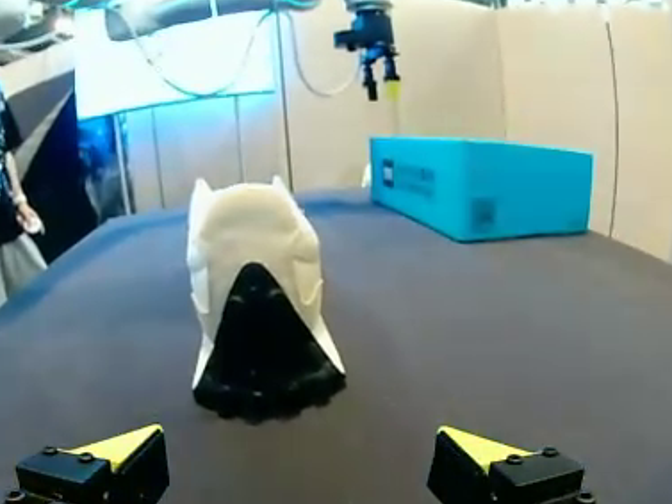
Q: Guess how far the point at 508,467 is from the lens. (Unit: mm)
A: 70mm.
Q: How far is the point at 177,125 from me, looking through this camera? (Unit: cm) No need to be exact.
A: 193cm.
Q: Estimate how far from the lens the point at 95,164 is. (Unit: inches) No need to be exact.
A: 73in.
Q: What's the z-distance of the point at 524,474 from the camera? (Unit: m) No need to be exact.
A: 0.07m.
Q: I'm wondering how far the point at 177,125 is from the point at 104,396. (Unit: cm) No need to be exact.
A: 206cm.
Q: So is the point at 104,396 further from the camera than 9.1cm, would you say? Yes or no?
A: Yes.
